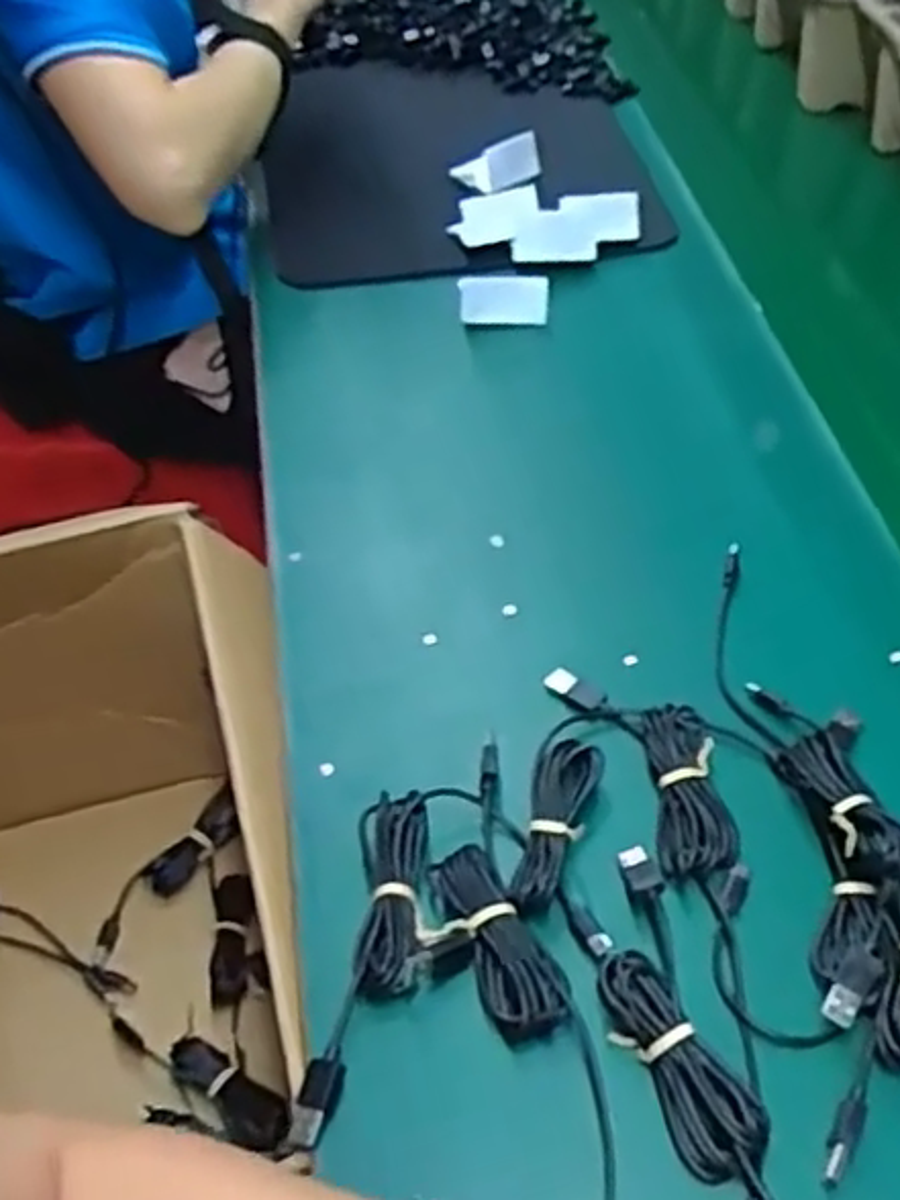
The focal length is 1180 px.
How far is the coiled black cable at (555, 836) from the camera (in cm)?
53.3
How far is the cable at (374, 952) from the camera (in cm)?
49.0
